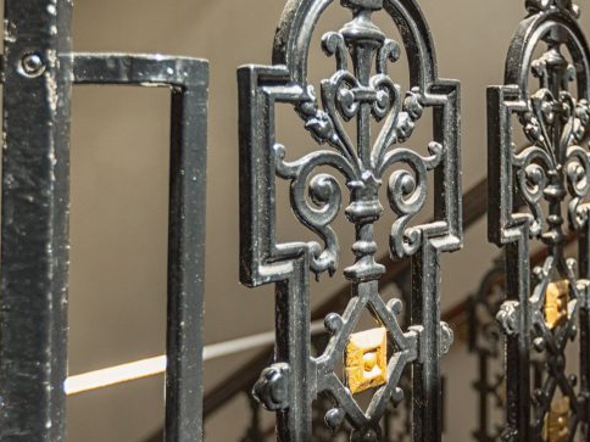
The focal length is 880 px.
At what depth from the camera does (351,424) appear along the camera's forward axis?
0.87m

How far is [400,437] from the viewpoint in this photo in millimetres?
2593

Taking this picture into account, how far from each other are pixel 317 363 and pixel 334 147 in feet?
0.68

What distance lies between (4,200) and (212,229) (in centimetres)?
257

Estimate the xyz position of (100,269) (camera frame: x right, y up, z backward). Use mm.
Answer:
(-797, -207, -3727)

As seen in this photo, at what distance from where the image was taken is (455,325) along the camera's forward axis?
258 centimetres

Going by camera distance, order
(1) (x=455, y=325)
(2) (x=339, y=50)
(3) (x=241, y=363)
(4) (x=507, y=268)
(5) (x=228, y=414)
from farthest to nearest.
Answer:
1. (5) (x=228, y=414)
2. (3) (x=241, y=363)
3. (1) (x=455, y=325)
4. (4) (x=507, y=268)
5. (2) (x=339, y=50)

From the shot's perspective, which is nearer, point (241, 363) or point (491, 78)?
point (491, 78)

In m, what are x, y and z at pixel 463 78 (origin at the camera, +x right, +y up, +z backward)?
(0.49, 0.41, -2.57)

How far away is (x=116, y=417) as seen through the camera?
3699 mm

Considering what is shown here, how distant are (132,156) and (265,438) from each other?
142 cm

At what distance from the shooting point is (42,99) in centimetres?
68

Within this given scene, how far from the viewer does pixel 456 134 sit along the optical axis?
0.96 m

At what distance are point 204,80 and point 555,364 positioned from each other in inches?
25.3

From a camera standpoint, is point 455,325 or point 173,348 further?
point 455,325

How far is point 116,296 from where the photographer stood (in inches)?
149

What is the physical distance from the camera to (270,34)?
311 centimetres

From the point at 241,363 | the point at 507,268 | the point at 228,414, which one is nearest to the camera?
the point at 507,268

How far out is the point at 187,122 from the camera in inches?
29.4

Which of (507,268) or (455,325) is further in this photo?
(455,325)

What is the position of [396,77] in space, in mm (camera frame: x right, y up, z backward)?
(279, 389, -2412)

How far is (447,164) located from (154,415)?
296 cm

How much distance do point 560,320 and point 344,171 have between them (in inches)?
19.3
